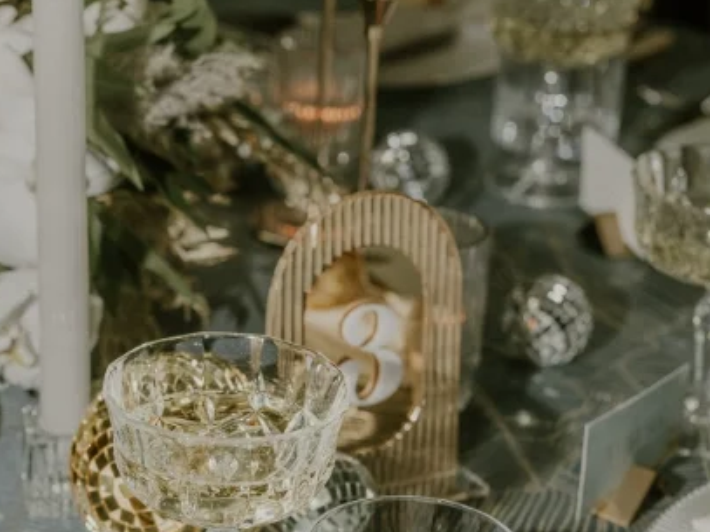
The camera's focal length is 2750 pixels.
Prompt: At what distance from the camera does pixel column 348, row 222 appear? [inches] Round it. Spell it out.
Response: Forty-seven inches

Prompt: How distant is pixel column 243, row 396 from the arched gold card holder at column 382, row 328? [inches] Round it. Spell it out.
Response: Five inches

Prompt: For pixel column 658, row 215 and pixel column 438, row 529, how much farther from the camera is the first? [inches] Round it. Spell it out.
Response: Nine inches

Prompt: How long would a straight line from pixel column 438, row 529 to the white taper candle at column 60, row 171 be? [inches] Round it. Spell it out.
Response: Nine inches

